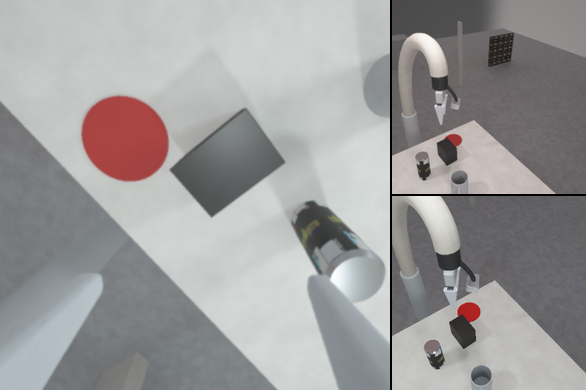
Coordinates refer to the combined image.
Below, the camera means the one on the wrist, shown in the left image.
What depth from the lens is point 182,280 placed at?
1.236ft

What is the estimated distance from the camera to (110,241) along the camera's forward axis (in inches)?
27.41

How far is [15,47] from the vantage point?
0.313 meters

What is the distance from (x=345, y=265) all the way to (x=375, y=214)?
0.168m

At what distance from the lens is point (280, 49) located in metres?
0.272

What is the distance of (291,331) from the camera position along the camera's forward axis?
382 millimetres

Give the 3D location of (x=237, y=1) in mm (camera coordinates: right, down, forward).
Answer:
(46, -200, 266)

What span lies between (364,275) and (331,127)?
175 millimetres

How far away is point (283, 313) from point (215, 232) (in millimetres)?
166

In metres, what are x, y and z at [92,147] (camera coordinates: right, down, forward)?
(-0.115, -0.055, 0.331)

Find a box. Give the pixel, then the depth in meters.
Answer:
(228, 162), 0.231 meters

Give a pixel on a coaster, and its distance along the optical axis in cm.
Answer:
[125,138], 32.2 cm

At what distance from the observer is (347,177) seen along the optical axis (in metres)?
0.302

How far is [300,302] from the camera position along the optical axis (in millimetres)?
365

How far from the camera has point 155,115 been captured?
309 mm

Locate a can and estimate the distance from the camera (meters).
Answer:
[338, 251], 0.203 meters
